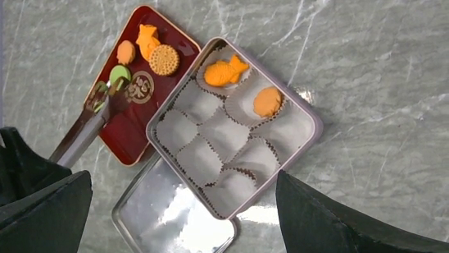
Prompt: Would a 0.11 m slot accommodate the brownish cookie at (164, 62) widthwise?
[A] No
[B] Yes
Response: B

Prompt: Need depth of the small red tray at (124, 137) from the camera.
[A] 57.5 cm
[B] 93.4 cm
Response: A

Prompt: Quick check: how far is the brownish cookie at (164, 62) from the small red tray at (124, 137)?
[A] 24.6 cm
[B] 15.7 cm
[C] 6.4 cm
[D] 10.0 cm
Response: B

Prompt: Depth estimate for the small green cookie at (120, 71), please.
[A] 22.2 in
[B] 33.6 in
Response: A

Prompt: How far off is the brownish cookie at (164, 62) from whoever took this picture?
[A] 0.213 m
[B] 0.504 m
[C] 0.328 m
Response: B

